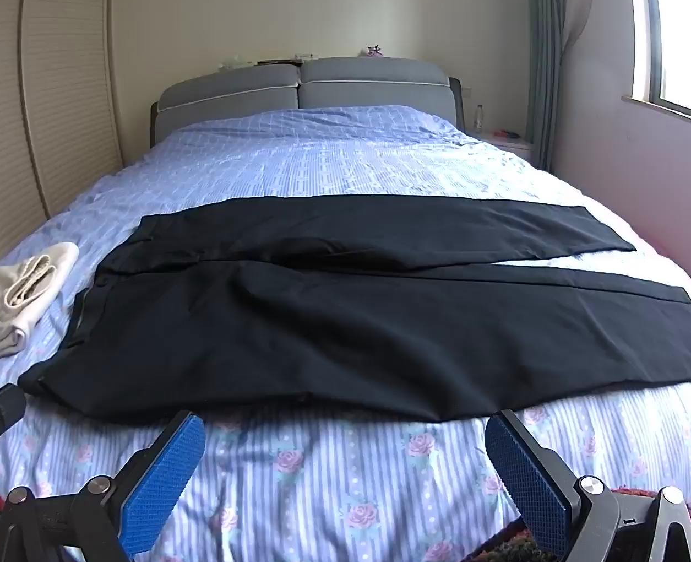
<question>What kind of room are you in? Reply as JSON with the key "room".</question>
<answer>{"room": "bedroom"}</answer>
<question>Tell me the distance from the camera to the point at 164,260. Give it in millimeters. No need to be exact. Digits only.</question>
<answer>432</answer>
<question>What's nearer the camera in this picture, the point at 216,114 or the point at 611,131?</question>
<answer>point at 611,131</answer>
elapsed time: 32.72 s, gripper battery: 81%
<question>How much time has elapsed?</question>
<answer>32.72 s</answer>
<question>Please report the distance between the lens and the pants at 368,318. Give it in millimeters. No need to be exact. Digits only.</question>
<answer>348</answer>
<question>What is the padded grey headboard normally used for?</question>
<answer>Supporting your back or head in bed</answer>
<question>Let me know the depth of the point at 278,59. Give it in millimeters. No need to be exact. Digits only.</question>
<answer>1802</answer>
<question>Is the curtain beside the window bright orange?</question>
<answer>No, the curtain beside the window is a grey-blue colour.</answer>
